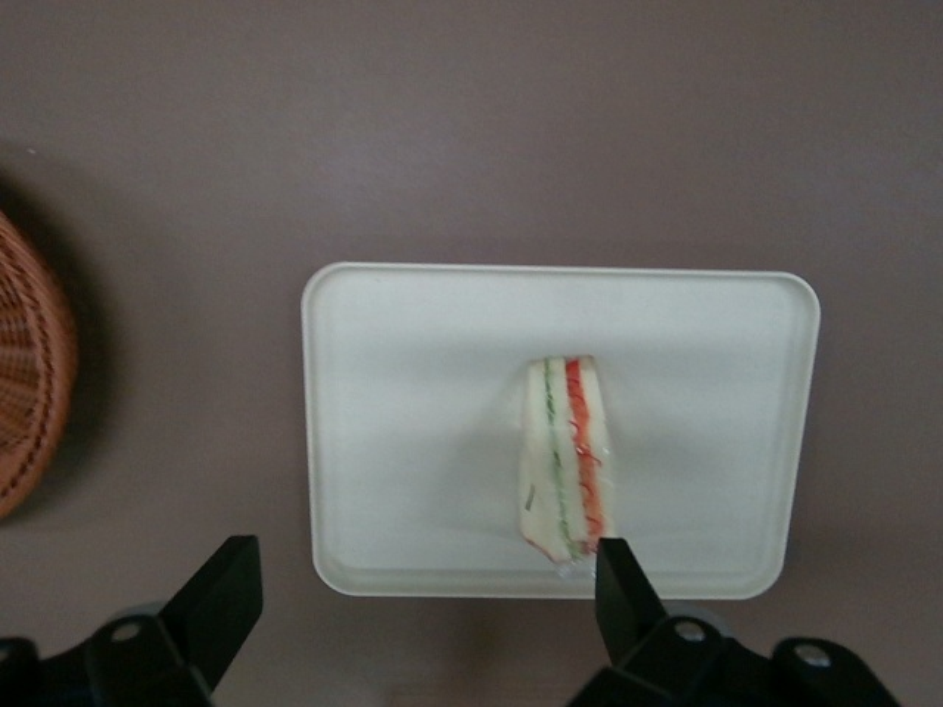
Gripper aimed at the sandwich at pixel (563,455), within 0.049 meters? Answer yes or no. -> no
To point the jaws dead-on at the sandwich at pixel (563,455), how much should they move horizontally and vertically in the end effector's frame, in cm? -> right: 7.1 centimeters, down: 4.5 centimeters
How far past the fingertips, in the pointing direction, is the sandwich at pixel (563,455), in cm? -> 20.8 centimeters
